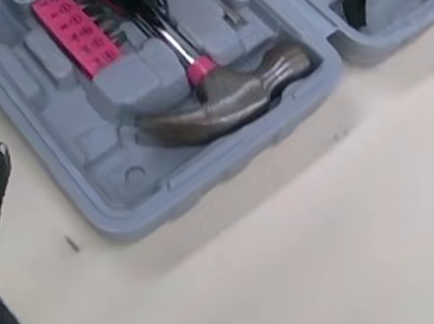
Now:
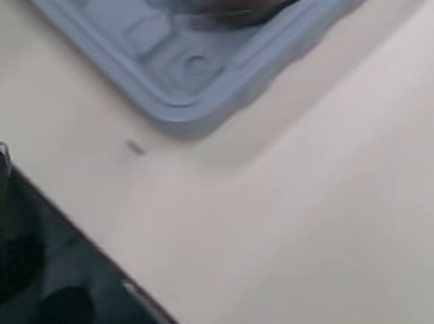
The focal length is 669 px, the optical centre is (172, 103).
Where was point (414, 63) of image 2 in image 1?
[323, 198]
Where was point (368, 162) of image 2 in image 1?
[273, 284]
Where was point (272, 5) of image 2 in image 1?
[208, 133]
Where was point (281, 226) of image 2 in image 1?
out of view
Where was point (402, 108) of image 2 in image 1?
[308, 239]
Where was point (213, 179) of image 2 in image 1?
[137, 284]
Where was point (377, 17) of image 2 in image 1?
[297, 152]
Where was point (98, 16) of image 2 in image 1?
[54, 119]
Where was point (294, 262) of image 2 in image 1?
out of view
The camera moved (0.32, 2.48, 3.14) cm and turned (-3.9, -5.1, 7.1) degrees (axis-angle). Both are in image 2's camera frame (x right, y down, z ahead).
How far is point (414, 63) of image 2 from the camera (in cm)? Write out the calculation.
Match in image 1: (323, 198)
Lens distortion: small
Corrected for the turn = (323, 198) rotated by (3.9, 5.1, -7.1) degrees = (394, 130)
Disparity in y = 130 - 63 = 67 px
Pixels from centre = 130 - 103 = 27 px
Depth = (focal length · move down - pixels from centre · move ahead) / disparity = (669 · 2.48 - 27 · 3.14) / 67 = (1659.12 - 84.78) / 67 = 1574.34 / 67 = 23.5 cm
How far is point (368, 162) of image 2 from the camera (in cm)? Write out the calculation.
Match in image 1: (273, 284)
Lens distortion: small
Corrected for the turn = (273, 284) rotated by (3.9, 5.1, -7.1) degrees = (352, 221)
Disparity in y = 221 - 162 = 59 px
Pixels from centre = 221 - 103 = 118 px
Depth = (focal length · move down - pixels from centre · move ahead) / disparity = (669 · 2.48 - 118 · 3.14) / 59 = (1659.12 - 370.52) / 59 = 1288.6 / 59 = 21.8 cm
